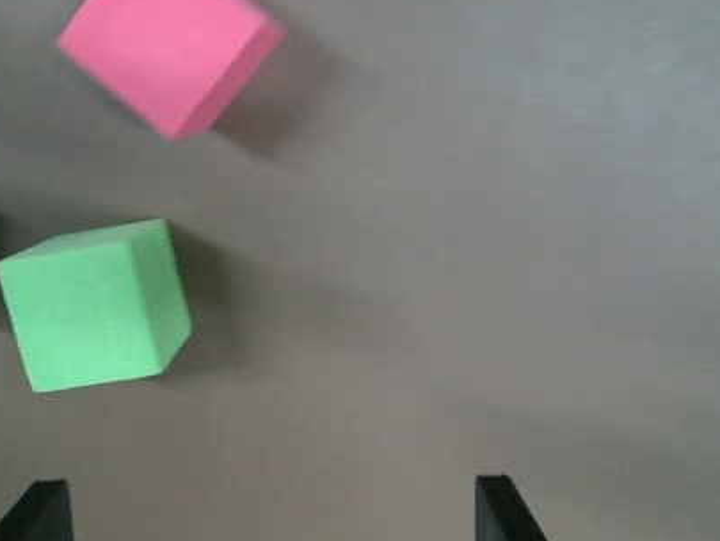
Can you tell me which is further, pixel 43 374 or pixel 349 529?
pixel 349 529

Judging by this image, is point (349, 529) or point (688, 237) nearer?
point (688, 237)

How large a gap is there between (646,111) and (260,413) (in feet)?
0.77

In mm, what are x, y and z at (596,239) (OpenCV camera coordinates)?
(110, -15, 326)

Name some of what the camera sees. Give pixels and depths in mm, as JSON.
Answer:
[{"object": "green block", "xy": [95, 305], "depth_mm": 282}]

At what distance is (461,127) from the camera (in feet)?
1.04

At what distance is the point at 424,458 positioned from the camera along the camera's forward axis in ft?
1.17

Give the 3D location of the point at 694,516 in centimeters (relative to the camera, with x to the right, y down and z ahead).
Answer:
(16.7, 12.3, 35.9)

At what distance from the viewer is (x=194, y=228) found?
1.096 feet

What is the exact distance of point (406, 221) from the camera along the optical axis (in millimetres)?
328

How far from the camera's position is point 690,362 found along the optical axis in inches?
13.34

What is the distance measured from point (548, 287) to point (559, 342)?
28mm

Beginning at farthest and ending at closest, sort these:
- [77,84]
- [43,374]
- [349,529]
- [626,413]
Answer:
[349,529] → [626,413] → [77,84] → [43,374]

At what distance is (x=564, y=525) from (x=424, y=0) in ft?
0.88

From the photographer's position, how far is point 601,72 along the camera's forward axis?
0.31 m

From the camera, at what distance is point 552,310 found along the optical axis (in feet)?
1.10

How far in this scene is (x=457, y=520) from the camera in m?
0.37

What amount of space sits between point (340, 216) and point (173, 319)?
0.09 meters
